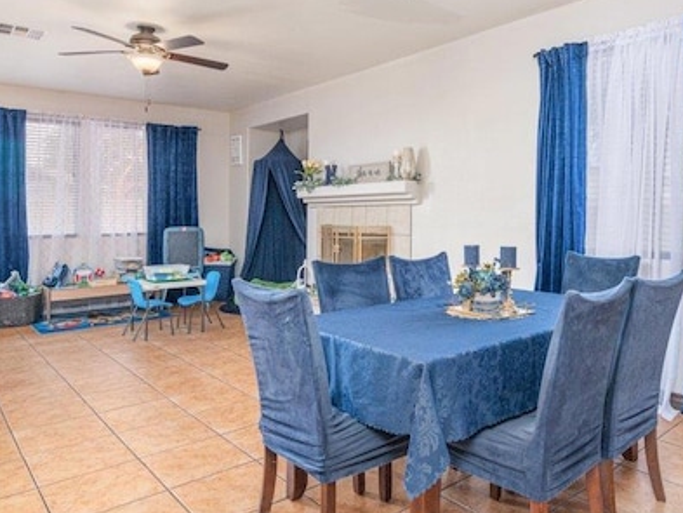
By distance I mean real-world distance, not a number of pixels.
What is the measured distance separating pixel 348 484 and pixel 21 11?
3.97 m

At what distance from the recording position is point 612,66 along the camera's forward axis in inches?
131

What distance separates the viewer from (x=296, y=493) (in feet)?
8.29

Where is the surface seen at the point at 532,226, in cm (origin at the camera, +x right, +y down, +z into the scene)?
(144, -22, 395)

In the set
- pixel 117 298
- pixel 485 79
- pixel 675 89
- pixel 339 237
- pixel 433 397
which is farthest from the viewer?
pixel 117 298

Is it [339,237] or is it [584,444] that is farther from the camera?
[339,237]

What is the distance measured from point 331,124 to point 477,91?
2132mm

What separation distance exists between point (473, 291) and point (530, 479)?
3.22 ft

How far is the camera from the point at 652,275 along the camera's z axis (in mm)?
3194

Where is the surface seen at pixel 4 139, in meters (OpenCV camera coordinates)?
(-3.71, -1.32, 6.59)

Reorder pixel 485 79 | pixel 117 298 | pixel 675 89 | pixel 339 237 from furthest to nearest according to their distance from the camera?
pixel 117 298 > pixel 339 237 > pixel 485 79 > pixel 675 89

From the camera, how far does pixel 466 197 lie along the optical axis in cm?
447

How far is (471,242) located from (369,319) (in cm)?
227

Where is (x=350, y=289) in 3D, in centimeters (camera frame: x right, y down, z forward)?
(6, 18, 305)

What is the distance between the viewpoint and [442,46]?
15.2ft

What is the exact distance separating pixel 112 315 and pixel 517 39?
5.59 m

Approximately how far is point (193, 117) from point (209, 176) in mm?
841

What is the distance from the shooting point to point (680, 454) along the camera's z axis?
268 cm

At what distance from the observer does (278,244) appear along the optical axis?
22.8ft

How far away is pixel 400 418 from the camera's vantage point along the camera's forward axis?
184 cm

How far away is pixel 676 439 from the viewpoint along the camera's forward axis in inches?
112

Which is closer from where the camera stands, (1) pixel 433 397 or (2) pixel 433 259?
(1) pixel 433 397
